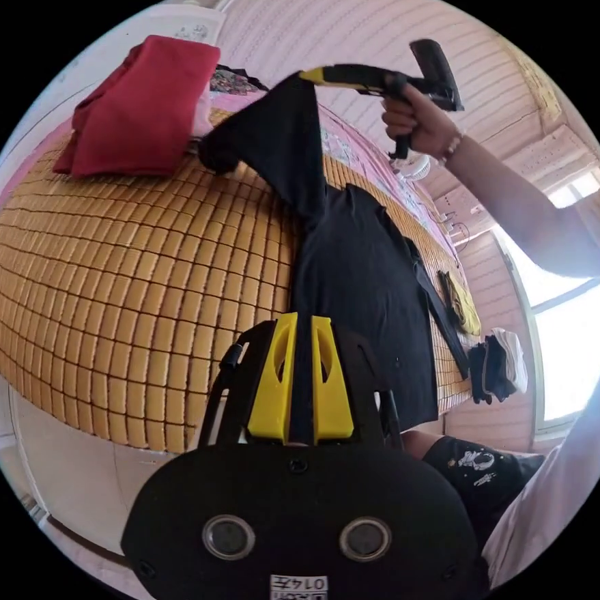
Find the real distance, not the image one, between the black long sleeve @ (357, 280) and the spot at (439, 327). I need it in centimetres.
Answer:
about 40.6 cm
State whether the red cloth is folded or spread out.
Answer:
The red cloth is folded.
The spot at (444, 302) or the spot at (241, 187), farther from camera?
Answer:
the spot at (444, 302)
Depth check: is the spot at (394, 234) in front of the black long sleeve @ (357, 280) from the camera's point of view?
Answer:
no
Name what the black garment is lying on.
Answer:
the tan tiled mat
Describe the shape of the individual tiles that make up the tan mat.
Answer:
The tiles are small rectangles.
